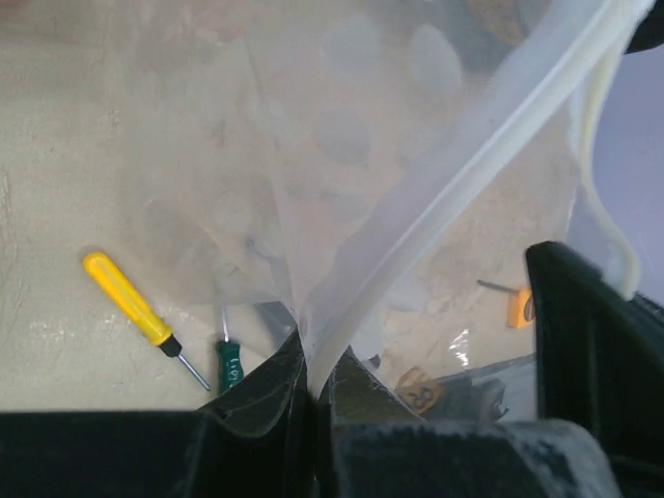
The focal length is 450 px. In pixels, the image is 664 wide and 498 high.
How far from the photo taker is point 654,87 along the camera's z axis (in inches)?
26.16

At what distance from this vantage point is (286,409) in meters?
0.076

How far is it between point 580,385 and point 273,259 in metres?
0.288

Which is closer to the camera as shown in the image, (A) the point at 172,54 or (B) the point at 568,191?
(A) the point at 172,54

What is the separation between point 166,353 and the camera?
13.71 inches

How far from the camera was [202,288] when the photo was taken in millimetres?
367

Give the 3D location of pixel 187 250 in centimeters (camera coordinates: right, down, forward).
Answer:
(-11.3, 0.1, 35.4)

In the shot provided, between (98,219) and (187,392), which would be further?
(187,392)

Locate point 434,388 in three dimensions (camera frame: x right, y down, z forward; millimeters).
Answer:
(133, 181, 575)

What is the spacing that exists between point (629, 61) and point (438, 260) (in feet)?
1.571

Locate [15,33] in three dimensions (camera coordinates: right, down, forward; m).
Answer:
(-0.189, -0.128, 0.270)

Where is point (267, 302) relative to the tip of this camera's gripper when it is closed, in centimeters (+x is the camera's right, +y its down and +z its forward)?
(-5.5, 2.3, 25.7)

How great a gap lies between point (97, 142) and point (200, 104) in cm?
8.4

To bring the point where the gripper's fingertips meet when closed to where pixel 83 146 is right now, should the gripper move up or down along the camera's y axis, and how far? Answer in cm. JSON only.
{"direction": "up", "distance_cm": 9.3}

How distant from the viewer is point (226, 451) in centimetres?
4.1

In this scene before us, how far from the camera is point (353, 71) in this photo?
43.6cm

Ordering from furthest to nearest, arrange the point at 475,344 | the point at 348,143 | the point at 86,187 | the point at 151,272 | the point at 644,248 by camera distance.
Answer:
the point at 644,248 → the point at 475,344 → the point at 348,143 → the point at 151,272 → the point at 86,187

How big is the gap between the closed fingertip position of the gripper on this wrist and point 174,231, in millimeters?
233

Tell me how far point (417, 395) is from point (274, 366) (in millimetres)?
502

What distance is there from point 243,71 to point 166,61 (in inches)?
2.59

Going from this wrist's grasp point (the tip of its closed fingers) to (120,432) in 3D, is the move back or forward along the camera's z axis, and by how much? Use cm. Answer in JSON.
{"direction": "back", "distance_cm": 11.6}

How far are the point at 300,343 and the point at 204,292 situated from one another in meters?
0.271

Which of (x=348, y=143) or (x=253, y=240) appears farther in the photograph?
(x=348, y=143)

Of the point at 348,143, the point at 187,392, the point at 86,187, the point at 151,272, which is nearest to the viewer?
the point at 86,187

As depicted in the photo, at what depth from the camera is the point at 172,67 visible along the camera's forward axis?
1.084 ft

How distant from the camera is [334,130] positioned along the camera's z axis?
0.437 meters

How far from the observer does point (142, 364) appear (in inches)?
13.74
